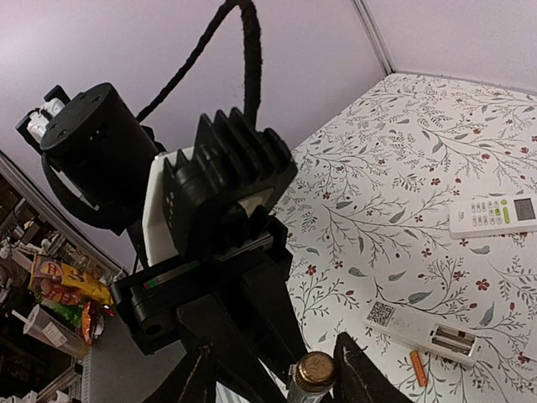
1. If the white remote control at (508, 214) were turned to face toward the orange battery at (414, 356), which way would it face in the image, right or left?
Left.
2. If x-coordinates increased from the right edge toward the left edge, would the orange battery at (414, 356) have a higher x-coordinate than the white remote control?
Yes.
